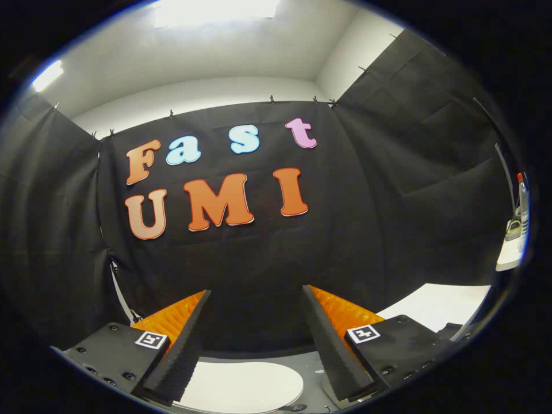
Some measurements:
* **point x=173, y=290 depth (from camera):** 1.081 meters
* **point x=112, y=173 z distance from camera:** 1.069 meters
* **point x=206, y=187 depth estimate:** 1.177 meters
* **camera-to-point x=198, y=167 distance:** 1.199 meters
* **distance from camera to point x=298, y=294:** 1.178 meters
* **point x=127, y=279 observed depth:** 1.028 meters
